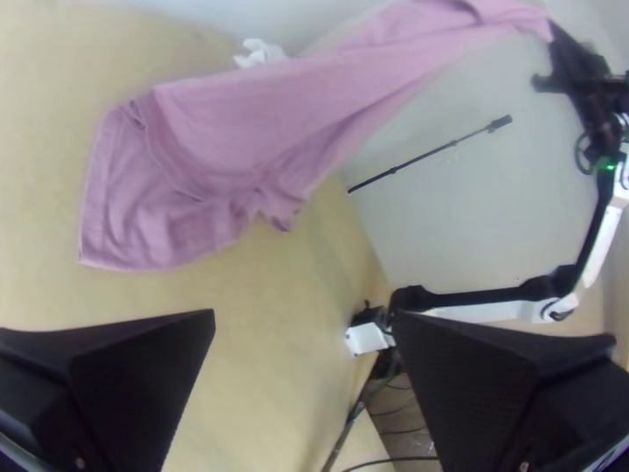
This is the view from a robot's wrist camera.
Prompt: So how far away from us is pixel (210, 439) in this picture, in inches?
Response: 9.0 inches from the camera.

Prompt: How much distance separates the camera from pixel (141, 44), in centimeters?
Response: Looks like 32.2 centimeters.

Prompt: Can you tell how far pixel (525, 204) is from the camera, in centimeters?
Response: Depth: 130.2 centimeters.

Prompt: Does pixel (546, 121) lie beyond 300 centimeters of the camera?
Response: No.

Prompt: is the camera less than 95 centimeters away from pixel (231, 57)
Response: Yes.

